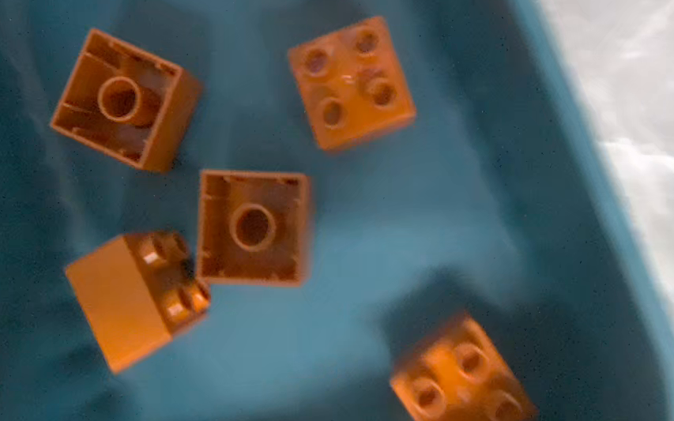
**Give me the depth of the point at column 374, row 369. No need to be exact. Tell me briefly.**
Approximately 181mm.

**Does the point at column 266, row 67 lie beyond 100mm of the camera?**
Yes.

**How far is the point at column 544, row 394 from me, looking through this camera? No need to be exact. Tell me briefly.**
Close to 171mm.

**For this image, is the point at column 613, row 123 less than 340mm away from the camera?**
Yes.

